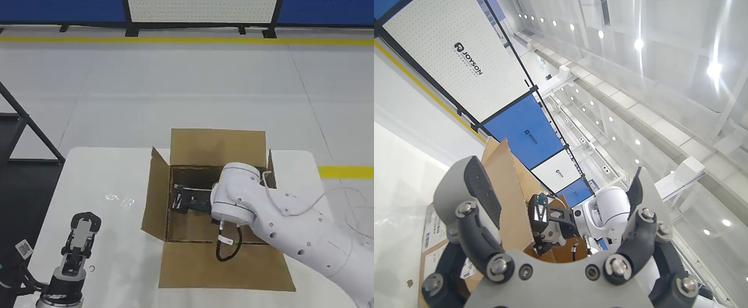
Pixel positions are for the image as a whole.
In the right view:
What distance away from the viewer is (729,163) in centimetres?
418.4

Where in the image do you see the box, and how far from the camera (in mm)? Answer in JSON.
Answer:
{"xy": [509, 190], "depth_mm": 260}

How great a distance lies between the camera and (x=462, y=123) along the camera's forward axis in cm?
215.4

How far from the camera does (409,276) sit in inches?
10.11

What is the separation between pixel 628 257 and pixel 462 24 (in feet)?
7.946

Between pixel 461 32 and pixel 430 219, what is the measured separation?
217.1 centimetres

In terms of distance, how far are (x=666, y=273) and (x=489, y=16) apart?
8.017 ft

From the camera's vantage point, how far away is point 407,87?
1.519 metres

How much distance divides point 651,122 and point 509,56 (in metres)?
4.774

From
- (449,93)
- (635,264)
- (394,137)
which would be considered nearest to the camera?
(635,264)

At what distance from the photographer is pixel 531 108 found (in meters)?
2.637

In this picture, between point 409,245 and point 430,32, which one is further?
point 430,32

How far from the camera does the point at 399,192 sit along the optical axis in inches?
13.10

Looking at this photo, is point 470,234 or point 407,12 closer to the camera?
point 470,234

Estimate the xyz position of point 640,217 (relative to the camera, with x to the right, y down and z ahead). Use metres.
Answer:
(0.040, 0.032, 0.078)

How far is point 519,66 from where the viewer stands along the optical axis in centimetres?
217.3

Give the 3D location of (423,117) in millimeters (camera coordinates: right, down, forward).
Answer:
(-1358, -361, 1508)

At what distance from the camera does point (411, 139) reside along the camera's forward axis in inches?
48.97
